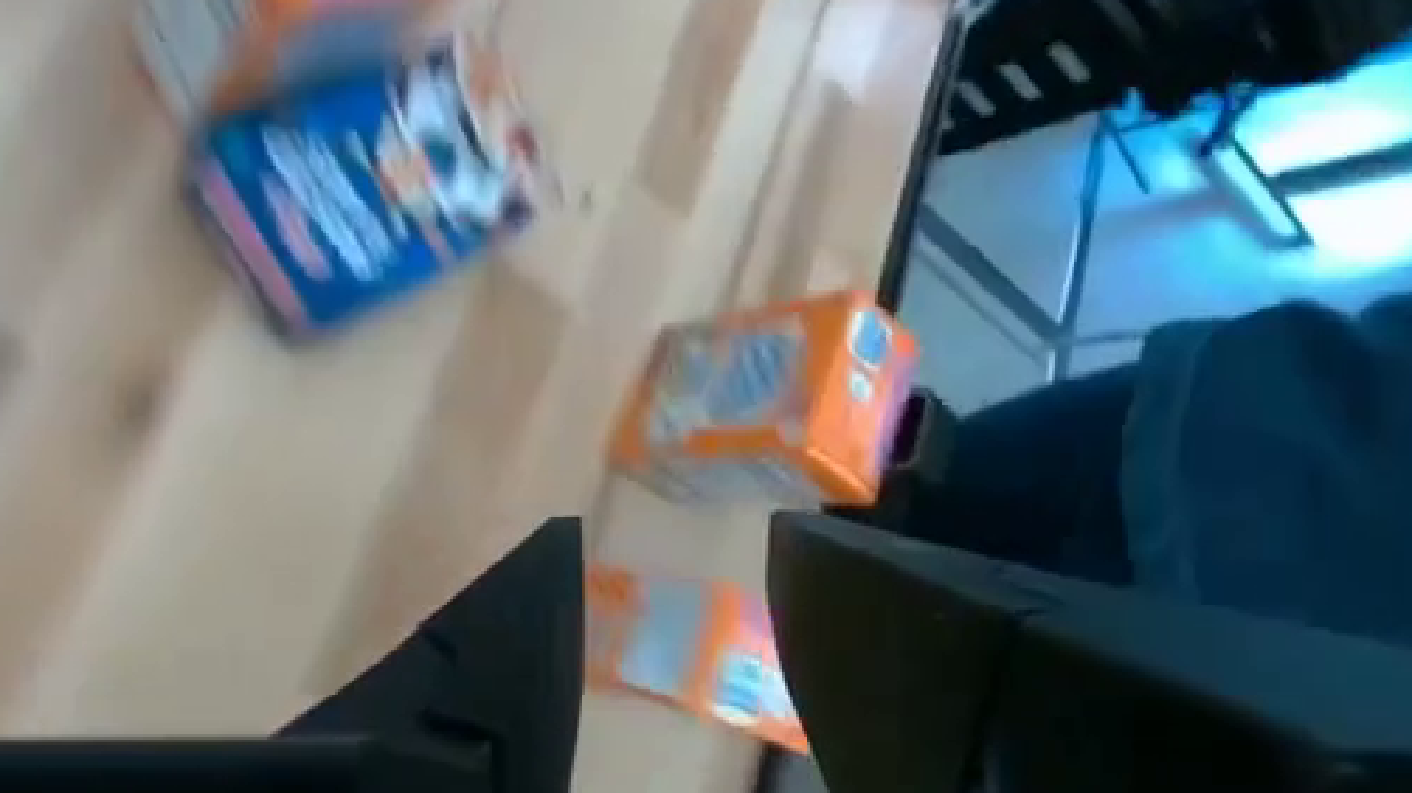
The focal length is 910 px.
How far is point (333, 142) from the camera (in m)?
0.309
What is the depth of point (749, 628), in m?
0.305
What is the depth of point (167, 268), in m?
0.315
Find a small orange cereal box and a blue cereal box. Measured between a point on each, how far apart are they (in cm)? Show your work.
Small orange cereal box: pixel (679, 631), depth ≈ 30.5 cm
Blue cereal box: pixel (367, 178), depth ≈ 31.6 cm
Offset in the image plane ≈ 18.8 cm
Depth offset = 31.6 - 30.5 = 1.1 cm
Total distance = sqrt(offset in the image plane^2 + depth offset^2) = sqrt(18.8^2 + 1.1^2) = 18.8 cm
